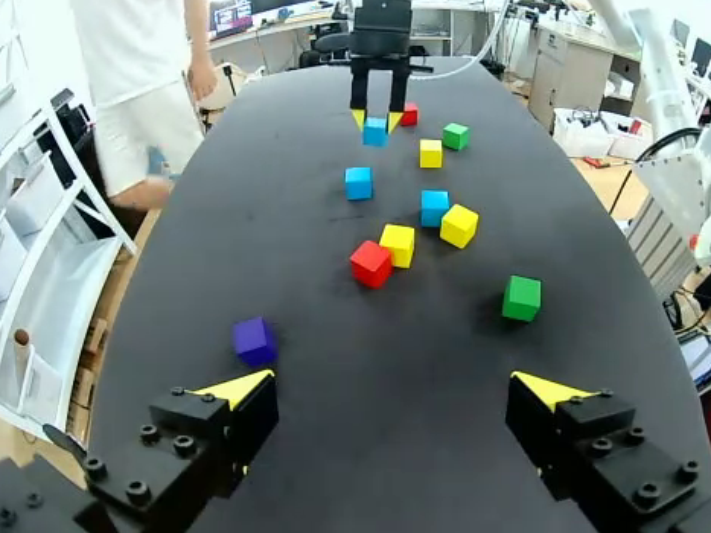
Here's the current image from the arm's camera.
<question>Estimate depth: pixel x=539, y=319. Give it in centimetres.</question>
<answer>around 27.2 centimetres</answer>
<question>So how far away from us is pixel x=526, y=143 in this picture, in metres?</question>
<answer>around 0.458 metres</answer>
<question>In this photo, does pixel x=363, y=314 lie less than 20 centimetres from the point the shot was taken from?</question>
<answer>no</answer>
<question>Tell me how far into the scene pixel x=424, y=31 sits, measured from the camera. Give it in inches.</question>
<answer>around 88.0 inches</answer>
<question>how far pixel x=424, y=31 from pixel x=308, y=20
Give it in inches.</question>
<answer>around 41.6 inches</answer>
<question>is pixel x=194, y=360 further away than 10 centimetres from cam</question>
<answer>yes</answer>
